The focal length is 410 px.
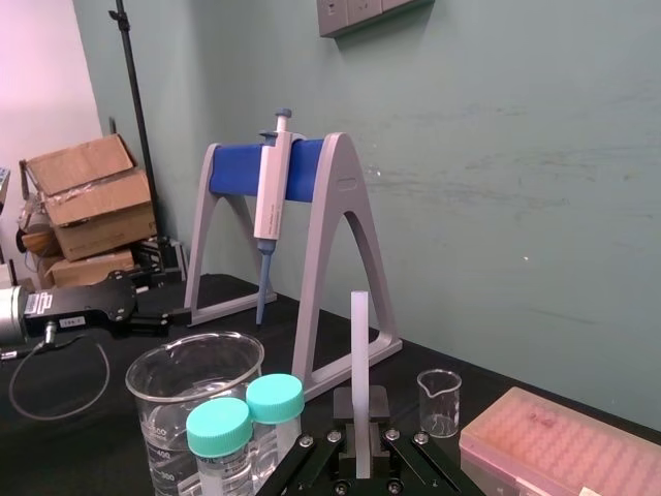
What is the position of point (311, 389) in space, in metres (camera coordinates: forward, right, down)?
(0.433, -0.025, 0.143)

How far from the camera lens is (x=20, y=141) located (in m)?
2.092

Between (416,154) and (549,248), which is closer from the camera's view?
(549,248)

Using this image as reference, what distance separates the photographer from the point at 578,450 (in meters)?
0.274

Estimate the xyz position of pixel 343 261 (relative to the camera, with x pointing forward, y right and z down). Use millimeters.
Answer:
(1007, 22, 18)

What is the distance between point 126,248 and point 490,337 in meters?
1.603

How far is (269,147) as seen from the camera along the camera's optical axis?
0.441m

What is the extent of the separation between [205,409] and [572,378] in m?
0.644

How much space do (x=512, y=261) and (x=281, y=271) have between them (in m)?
0.706

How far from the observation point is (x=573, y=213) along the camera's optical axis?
0.601 m

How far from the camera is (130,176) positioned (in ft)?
5.553

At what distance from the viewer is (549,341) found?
671mm

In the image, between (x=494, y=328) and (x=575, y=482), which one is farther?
(x=494, y=328)

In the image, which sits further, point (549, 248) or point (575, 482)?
point (549, 248)

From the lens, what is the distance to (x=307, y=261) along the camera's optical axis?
1.383 feet

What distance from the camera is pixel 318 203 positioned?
16.20 inches

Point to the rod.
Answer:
(360, 342)

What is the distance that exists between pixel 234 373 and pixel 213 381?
1.9 cm
